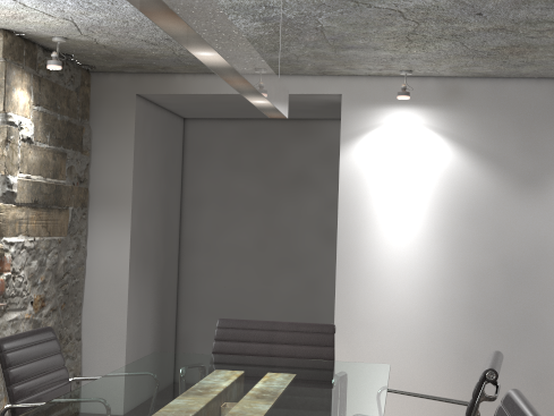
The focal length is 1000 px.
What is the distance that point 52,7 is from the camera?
4.44 metres

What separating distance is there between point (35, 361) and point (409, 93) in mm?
3236

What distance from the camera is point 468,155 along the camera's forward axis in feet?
19.8

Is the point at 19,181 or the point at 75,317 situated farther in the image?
the point at 75,317

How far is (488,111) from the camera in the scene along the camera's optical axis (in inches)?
237

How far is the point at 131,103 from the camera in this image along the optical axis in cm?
630

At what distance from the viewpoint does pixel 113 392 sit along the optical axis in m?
2.93

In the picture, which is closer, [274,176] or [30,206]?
[30,206]

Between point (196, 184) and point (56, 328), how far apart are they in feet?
7.07

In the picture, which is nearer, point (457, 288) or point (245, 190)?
point (457, 288)

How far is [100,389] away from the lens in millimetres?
2983

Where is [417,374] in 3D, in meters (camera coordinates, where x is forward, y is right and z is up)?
(6.03, 0.84, -0.99)

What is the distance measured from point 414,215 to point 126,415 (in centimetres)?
370

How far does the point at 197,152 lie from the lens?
25.0ft

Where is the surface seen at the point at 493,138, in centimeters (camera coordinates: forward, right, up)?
(600, 129, 41)

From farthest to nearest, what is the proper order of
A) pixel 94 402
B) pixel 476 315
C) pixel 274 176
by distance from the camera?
1. pixel 274 176
2. pixel 476 315
3. pixel 94 402

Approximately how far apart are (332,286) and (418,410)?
1.64m

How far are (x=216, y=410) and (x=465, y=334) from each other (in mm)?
3539

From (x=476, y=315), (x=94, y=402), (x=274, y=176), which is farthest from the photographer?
(x=274, y=176)

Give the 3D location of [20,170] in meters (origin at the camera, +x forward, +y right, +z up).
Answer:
(5.20, -1.33, 0.19)

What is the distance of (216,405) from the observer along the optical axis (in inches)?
110

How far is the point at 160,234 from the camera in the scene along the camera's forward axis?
7.03 meters

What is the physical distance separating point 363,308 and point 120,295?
4.95 ft
